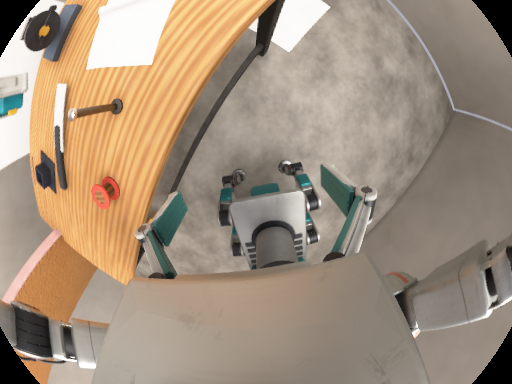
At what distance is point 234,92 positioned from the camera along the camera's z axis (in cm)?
94.5

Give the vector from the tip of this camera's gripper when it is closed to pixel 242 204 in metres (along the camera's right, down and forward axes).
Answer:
(-0.046, 0.052, 0.496)

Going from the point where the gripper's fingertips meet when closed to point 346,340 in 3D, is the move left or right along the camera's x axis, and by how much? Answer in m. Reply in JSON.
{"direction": "right", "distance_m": 0.027}

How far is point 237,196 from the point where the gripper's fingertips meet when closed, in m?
1.124

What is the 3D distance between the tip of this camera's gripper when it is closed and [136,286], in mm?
135

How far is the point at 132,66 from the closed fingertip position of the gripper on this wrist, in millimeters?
354

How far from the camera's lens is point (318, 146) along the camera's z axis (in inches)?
44.15

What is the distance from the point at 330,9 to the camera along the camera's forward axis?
63.0 cm

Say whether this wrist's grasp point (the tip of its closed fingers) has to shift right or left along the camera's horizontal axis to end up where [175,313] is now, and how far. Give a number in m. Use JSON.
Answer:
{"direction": "left", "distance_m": 0.019}

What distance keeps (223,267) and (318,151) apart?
4.697 feet

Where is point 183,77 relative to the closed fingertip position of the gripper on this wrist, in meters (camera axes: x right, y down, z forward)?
(-0.127, -0.205, 0.079)

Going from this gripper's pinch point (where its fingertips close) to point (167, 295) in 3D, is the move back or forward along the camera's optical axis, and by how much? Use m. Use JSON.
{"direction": "back", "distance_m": 0.126}

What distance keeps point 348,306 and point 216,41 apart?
1.197ft

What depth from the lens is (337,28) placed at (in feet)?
2.318

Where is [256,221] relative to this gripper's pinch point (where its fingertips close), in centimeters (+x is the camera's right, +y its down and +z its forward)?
(0.8, 12.5, 53.7)

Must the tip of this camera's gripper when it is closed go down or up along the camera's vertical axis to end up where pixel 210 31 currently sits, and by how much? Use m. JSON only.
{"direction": "up", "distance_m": 0.284}

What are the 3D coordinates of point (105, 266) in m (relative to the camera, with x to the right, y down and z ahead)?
(-0.677, 0.335, 0.525)

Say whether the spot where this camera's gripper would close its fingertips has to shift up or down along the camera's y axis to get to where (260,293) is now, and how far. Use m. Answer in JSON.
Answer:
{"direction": "down", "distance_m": 0.033}

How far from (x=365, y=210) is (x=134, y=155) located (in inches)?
16.36

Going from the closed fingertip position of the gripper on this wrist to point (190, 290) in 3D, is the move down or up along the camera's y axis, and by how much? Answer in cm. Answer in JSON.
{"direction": "down", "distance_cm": 3.6}
